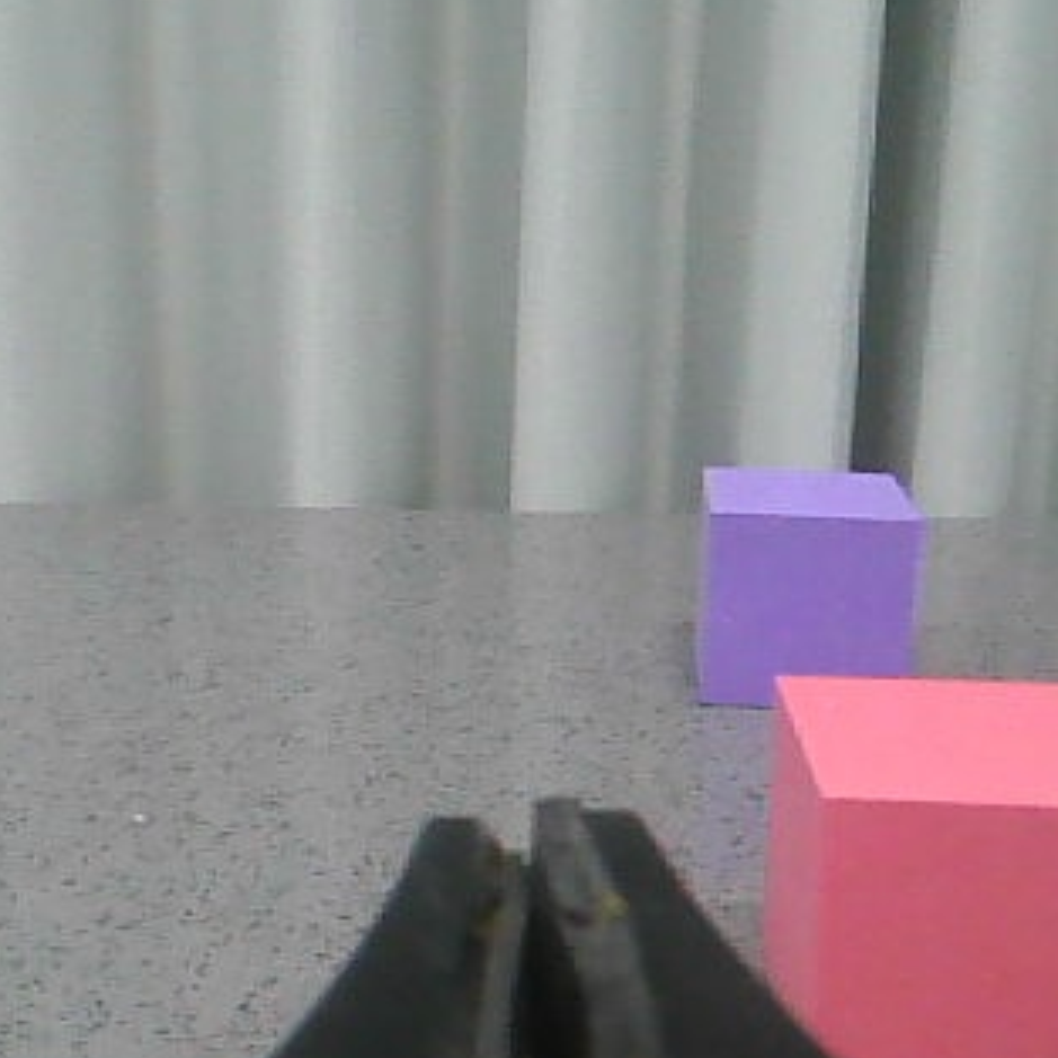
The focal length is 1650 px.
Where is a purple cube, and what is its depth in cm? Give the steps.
Location: (809, 552)
Endpoints: (703, 584), (915, 593)
Size in pixels = sqrt((915 - 703)^2 + (593 - 584)^2) = 212 px
Real size ≈ 6.1 cm
Distance = focal length * real size / size in pixels = 1650 * 6.1 / 212 = 47.5 cm
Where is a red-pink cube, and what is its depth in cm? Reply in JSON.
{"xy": [968, 839], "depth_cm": 28.6}
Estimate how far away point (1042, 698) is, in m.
0.332
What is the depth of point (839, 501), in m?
0.492
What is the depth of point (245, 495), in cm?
74.1
